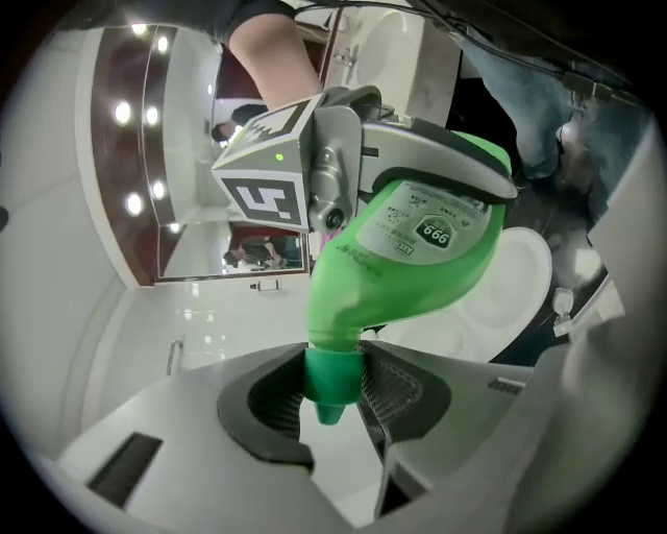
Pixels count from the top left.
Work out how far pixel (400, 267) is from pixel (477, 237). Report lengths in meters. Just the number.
0.052
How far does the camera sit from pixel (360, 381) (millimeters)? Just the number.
72
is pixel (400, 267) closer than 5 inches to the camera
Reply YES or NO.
YES
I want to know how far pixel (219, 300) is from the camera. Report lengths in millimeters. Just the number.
766
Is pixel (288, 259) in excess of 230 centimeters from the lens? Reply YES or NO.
NO
